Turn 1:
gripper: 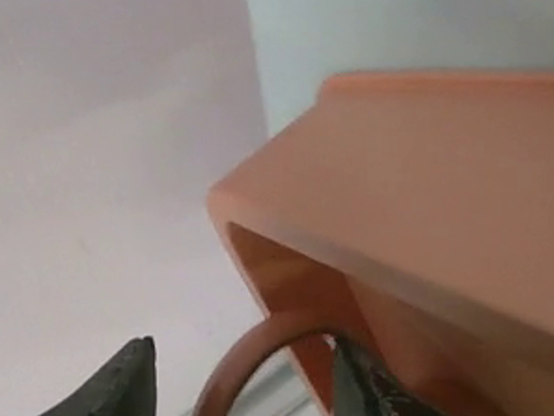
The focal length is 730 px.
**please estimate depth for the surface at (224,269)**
28.5cm

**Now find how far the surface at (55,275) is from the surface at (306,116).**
11.0cm

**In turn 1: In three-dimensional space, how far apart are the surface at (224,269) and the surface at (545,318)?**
21.9cm

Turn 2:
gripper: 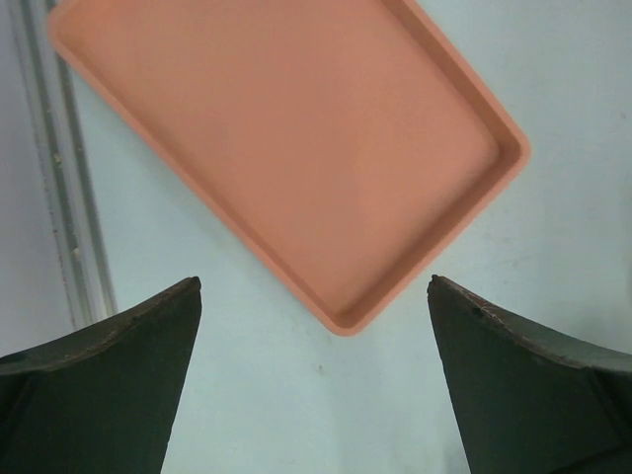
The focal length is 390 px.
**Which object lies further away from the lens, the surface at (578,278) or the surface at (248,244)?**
the surface at (578,278)

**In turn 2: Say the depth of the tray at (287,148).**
32.7cm

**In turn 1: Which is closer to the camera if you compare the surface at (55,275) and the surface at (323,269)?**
the surface at (323,269)

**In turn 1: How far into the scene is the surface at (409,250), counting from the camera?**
9.2cm

